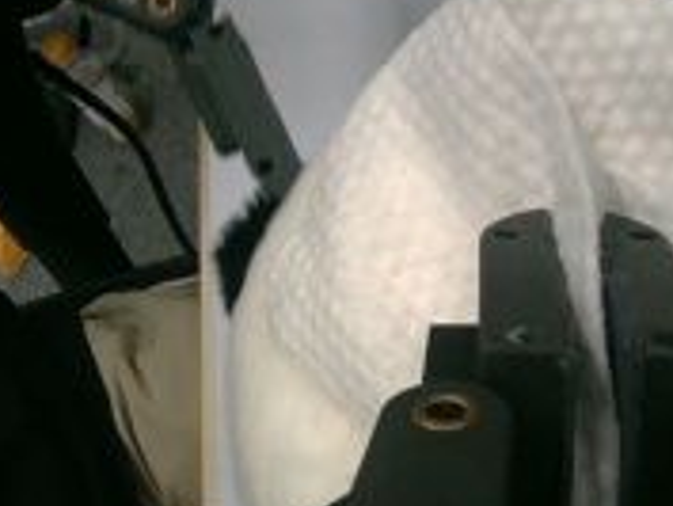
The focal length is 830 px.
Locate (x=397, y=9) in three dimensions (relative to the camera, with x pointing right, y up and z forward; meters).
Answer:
(0.027, 0.104, 0.351)

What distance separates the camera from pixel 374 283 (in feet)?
0.415

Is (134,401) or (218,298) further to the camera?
(134,401)

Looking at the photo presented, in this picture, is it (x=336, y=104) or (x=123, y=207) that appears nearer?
(x=336, y=104)

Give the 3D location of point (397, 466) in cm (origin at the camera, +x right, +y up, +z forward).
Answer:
(0.5, -1.6, 6.4)

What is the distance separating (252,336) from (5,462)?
0.247 m

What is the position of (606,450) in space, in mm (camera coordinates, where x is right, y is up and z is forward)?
(28, -21, 84)

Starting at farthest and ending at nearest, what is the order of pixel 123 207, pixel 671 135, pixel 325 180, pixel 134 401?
pixel 123 207 > pixel 134 401 > pixel 325 180 > pixel 671 135

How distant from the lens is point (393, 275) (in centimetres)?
12.5

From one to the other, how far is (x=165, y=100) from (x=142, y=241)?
25.5 centimetres

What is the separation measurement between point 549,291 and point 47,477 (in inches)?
12.74

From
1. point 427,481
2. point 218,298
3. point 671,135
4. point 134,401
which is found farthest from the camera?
point 134,401

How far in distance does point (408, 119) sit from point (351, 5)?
241mm

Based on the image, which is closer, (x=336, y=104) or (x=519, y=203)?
(x=519, y=203)

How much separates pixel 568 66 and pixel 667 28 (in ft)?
0.051

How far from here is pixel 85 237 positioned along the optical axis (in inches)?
23.85

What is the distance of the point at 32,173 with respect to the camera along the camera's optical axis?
1.800 feet

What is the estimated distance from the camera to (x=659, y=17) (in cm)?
11.2

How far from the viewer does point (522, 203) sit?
115 mm

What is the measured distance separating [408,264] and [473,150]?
20 millimetres

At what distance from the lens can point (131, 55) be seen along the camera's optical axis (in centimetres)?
144.9

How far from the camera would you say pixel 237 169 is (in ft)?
1.107

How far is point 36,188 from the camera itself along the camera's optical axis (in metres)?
0.562
